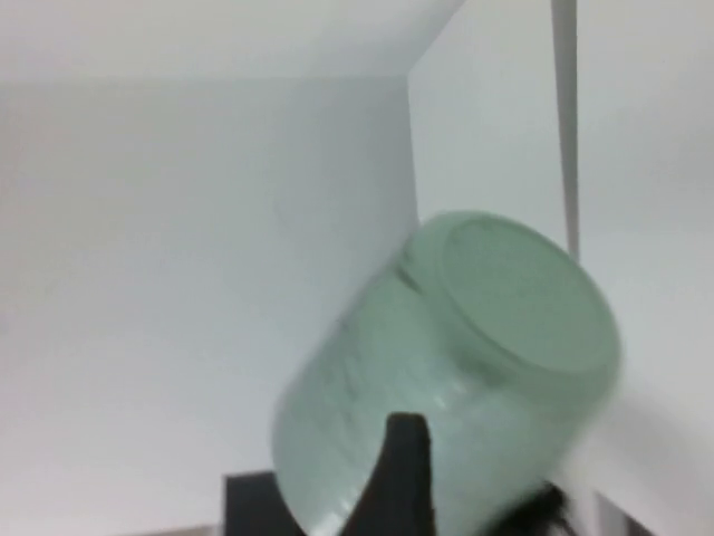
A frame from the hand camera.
The spot at pixel <127, 385> vs the spot at pixel <209, 29>, which is nearer the lens? Use a full sentence. Answer: Looking at the spot at pixel <127, 385> and the spot at pixel <209, 29>, what sits nearer the lens is the spot at pixel <209, 29>.
The spot at pixel <212, 139> vs the spot at pixel <526, 77>, which is nearer the lens? Use a full sentence. Answer: Looking at the spot at pixel <212, 139> and the spot at pixel <526, 77>, what sits nearer the lens is the spot at pixel <526, 77>.
Quick sanity check: the spot at pixel <160, 31> more than 0.4 meters out from the camera? Answer: Yes.
I want to know how far the spot at pixel <339, 53> is from the camera. Use a full sentence. Answer: From where the picture was taken, the spot at pixel <339, 53> is about 1.007 meters away.
